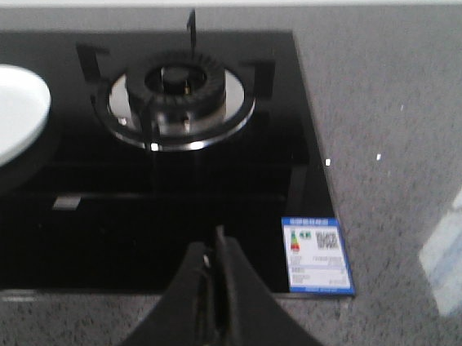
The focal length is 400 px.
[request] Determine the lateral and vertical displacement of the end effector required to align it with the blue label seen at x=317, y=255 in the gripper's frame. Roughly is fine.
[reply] You'd move 8 cm right and 11 cm down.
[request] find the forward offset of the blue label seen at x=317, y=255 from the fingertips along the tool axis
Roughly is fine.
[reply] About 17 cm.
